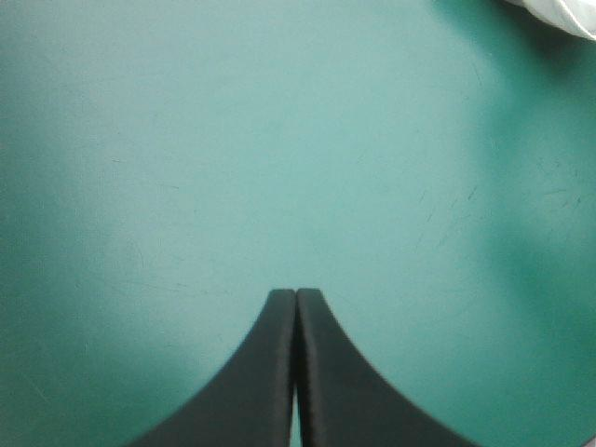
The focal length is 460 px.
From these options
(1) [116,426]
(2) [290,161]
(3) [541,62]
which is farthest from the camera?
(3) [541,62]

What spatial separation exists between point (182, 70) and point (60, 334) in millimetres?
225

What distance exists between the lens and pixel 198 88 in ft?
1.282

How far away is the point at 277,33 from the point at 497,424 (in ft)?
1.255

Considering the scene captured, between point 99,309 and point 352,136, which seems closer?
point 99,309

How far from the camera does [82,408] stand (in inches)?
11.40

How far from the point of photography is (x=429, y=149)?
440 mm

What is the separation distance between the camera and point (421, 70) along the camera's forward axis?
0.471 m

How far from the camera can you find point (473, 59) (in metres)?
0.498

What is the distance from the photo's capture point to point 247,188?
372 millimetres

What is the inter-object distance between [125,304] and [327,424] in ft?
0.931

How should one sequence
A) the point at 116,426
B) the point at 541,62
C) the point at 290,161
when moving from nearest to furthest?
the point at 116,426 < the point at 290,161 < the point at 541,62

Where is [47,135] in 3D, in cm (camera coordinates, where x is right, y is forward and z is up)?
(-18.1, 34.2, 4.8)

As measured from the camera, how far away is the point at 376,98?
44.3 centimetres

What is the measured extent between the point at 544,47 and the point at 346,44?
9.87 inches

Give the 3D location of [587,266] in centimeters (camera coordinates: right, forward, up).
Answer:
(27.9, 44.4, -6.3)

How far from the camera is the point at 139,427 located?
294 millimetres

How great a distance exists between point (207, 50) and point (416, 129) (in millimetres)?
208

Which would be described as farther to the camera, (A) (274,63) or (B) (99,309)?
(A) (274,63)

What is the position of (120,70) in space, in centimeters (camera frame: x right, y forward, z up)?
(-14.1, 37.6, 10.6)

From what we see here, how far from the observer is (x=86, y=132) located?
0.350m

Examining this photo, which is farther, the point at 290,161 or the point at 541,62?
the point at 541,62

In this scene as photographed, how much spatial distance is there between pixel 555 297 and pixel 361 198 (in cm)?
20.0
